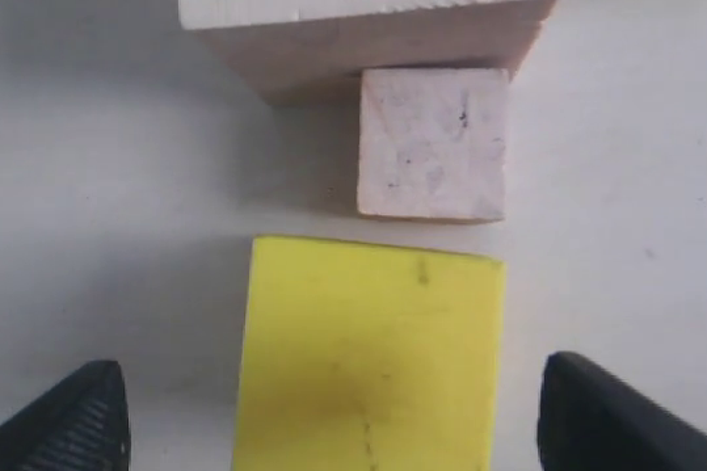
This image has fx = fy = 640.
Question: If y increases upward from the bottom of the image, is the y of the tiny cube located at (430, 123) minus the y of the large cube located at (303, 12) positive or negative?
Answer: Negative.

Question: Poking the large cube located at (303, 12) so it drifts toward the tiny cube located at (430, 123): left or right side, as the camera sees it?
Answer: Left.

